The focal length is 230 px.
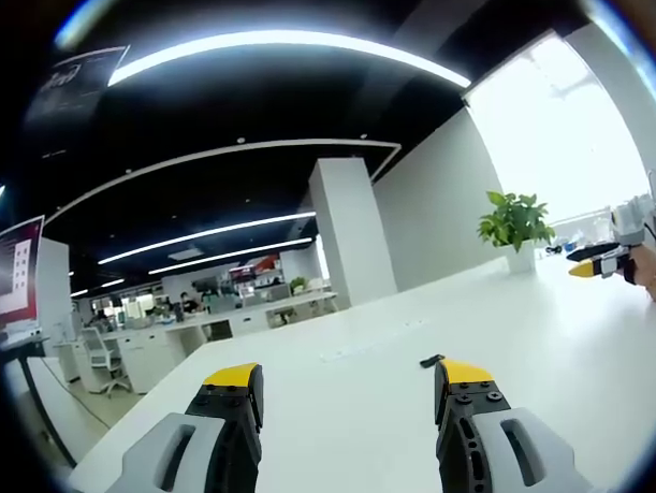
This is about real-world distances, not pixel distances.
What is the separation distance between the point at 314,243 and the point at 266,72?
11.979 feet

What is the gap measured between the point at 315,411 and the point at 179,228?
453.8 centimetres

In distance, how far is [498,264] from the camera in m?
1.075

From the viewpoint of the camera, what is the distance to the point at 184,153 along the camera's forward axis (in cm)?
207.3

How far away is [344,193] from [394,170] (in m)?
1.103

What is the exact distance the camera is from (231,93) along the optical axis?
62.97 inches

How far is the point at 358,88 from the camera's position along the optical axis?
1874 millimetres

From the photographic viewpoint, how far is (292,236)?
480.5 cm

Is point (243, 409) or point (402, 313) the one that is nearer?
point (243, 409)

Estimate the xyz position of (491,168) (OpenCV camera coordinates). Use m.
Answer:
(1.693, -0.862, 1.850)

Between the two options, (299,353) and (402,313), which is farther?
(402,313)

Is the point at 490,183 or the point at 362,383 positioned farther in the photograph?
the point at 490,183

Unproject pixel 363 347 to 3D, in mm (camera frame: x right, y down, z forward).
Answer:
(81, 234, 490)

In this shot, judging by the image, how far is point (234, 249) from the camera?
15.065ft

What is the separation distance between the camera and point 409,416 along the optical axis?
196 millimetres

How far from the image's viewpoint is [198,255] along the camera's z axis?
14.749 feet

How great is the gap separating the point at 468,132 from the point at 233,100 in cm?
247.8
